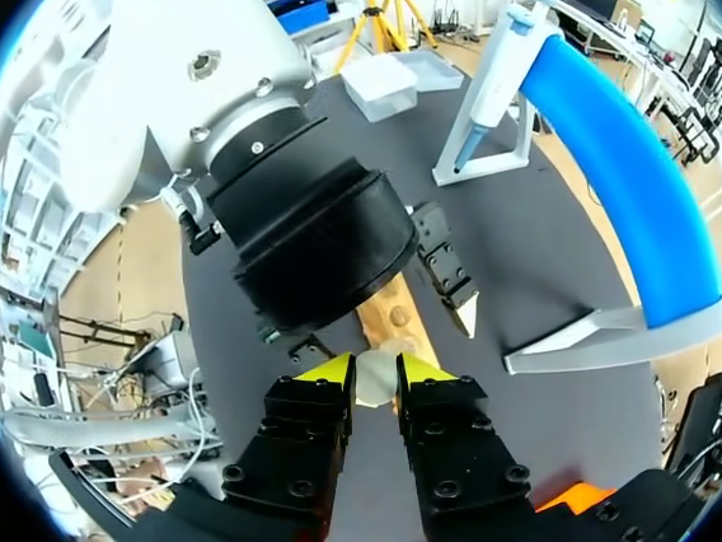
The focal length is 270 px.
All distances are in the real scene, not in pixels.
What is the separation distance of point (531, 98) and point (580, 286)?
273 mm

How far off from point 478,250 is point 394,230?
0.298 m

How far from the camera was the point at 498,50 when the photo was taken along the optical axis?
0.135 m

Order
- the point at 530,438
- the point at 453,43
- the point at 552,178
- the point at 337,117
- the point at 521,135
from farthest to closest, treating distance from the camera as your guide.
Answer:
the point at 453,43, the point at 337,117, the point at 552,178, the point at 521,135, the point at 530,438

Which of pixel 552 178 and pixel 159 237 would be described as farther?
pixel 159 237

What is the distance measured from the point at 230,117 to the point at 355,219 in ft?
0.259

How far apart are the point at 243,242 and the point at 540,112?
23.2 cm

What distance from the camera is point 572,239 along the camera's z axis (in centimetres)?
30.5

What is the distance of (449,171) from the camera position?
0.330 metres

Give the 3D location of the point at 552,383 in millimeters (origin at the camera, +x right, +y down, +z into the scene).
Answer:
(249, 154, 265)

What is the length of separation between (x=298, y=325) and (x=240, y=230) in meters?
0.055

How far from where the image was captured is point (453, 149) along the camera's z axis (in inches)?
11.71

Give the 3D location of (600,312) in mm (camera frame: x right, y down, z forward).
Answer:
(335, 65, 262)

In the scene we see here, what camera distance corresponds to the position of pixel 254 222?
107 mm

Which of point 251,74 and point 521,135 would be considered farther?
point 521,135

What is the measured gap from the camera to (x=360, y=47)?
1.485m

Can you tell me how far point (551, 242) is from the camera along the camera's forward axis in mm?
314

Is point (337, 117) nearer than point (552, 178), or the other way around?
point (552, 178)

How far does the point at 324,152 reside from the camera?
0.352 feet

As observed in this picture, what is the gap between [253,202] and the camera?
10.6cm

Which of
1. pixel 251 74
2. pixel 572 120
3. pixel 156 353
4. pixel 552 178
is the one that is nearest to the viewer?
pixel 251 74

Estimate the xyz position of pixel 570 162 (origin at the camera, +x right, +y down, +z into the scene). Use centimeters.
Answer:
(119.7, -61.4, 109.9)

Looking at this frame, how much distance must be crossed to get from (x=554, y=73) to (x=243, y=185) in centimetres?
22.7
